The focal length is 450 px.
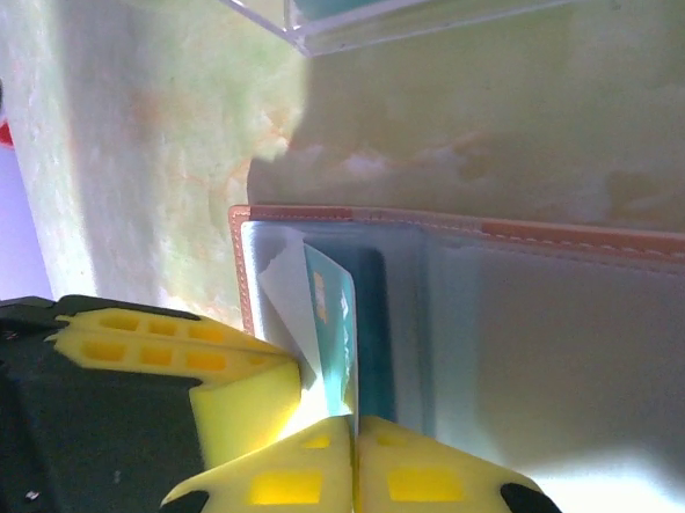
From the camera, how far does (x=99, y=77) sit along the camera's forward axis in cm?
24.3

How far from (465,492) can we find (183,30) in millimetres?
172

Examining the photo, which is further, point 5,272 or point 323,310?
point 5,272

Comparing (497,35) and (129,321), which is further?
(129,321)

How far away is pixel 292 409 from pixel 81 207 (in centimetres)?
28.2

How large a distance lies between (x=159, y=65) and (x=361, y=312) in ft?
0.456

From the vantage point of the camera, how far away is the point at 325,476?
6.8cm

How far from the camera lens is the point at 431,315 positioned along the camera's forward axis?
4.23 inches

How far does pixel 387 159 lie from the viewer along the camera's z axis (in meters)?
0.108

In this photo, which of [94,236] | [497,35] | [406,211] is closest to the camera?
[497,35]

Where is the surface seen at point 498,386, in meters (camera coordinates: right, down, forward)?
(0.035, 0.029, 0.098)

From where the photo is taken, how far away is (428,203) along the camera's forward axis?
102mm

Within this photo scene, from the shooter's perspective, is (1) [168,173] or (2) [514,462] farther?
(1) [168,173]

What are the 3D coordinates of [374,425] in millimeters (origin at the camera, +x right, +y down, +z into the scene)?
(6, 32, 84)

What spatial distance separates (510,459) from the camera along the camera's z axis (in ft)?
0.330

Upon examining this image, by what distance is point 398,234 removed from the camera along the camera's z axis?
0.357 feet

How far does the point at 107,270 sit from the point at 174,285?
12.3cm

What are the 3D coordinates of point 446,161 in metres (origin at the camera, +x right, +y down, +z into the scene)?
(0.022, -0.020, 0.096)

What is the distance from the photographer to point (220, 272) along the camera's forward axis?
187 mm

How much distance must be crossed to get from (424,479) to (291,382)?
0.065 m

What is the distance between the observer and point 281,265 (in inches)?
5.77

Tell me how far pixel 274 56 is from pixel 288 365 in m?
0.089

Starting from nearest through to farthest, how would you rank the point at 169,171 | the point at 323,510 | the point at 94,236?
the point at 323,510, the point at 169,171, the point at 94,236
